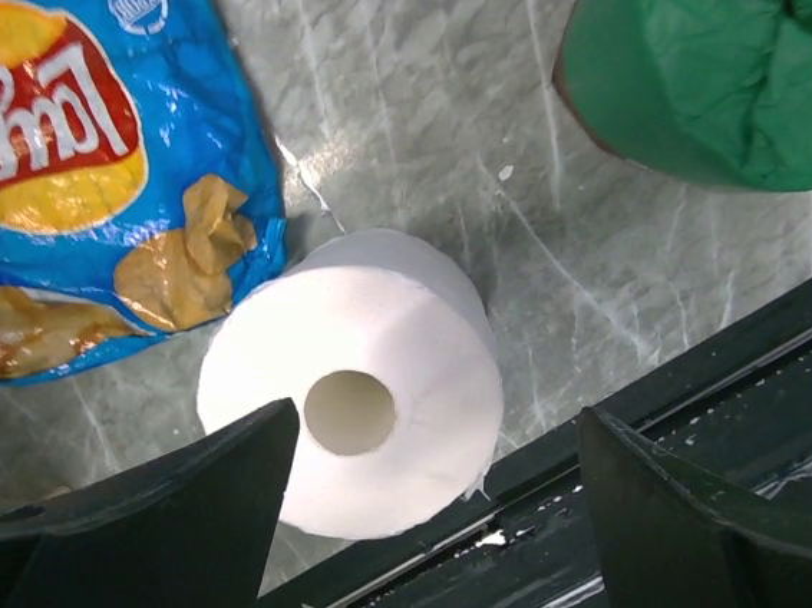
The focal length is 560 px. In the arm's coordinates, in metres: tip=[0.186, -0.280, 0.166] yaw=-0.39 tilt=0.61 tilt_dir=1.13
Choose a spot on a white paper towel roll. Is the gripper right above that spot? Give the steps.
White paper towel roll: pixel (375, 336)
Where the gripper would land: (436, 356)
Offset right in the picture ≈ -0.021 m
Offset up in the picture ≈ 0.007 m
Picture right, in the arm's axes = (cos(yaw), sin(yaw)) = (cos(-0.39), sin(-0.39)) = (0.925, -0.380)
Picture up, in the arm's axes = (-sin(yaw), cos(yaw)) = (0.380, 0.925)
Move = offset right × picture right + offset up × picture up = -0.021 × (0.925, -0.380) + 0.007 × (0.380, 0.925) = (-0.017, 0.014) m
Target = tip + move = (0.186, -0.280) + (-0.017, 0.014) = (0.169, -0.266) m
Length of the move = √((-0.017)² + 0.014²) = 0.022 m
Lined up (within 0.02 m)? 0.022 ≥ 0.02, so no
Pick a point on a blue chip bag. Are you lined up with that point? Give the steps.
Blue chip bag: pixel (141, 207)
Where the gripper would land: (436, 356)
Offset right in the picture ≈ -0.138 m
Offset up in the picture ≈ 0.049 m
Picture right, in the arm's axes = (cos(yaw), sin(yaw)) = (cos(-0.39), sin(-0.39)) = (0.925, -0.380)
Picture up, in the arm's axes = (-sin(yaw), cos(yaw)) = (0.380, 0.925)
Move = offset right × picture right + offset up × picture up = -0.138 × (0.925, -0.380) + 0.049 × (0.380, 0.925) = (-0.109, 0.098) m
Target = tip + move = (0.186, -0.280) + (-0.109, 0.098) = (0.077, -0.182) m
Length of the move = √((-0.109)² + 0.098²) = 0.147 m
Lined up (within 0.02 m)? 0.147 ≥ 0.02, so no
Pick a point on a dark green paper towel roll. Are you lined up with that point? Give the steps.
Dark green paper towel roll: pixel (756, 93)
Where the gripper would land: (436, 356)
Offset right in the picture ≈ 0.096 m
Offset up in the picture ≈ 0.087 m
Picture right, in the arm's axes = (cos(yaw), sin(yaw)) = (cos(-0.39), sin(-0.39)) = (0.925, -0.380)
Picture up, in the arm's axes = (-sin(yaw), cos(yaw)) = (0.380, 0.925)
Move = offset right × picture right + offset up × picture up = 0.096 × (0.925, -0.380) + 0.087 × (0.380, 0.925) = (0.122, 0.044) m
Target = tip + move = (0.186, -0.280) + (0.122, 0.044) = (0.308, -0.236) m
Length of the move = √(0.122² + 0.044²) = 0.130 m
Lined up (within 0.02 m)? 0.130 ≥ 0.02, so no
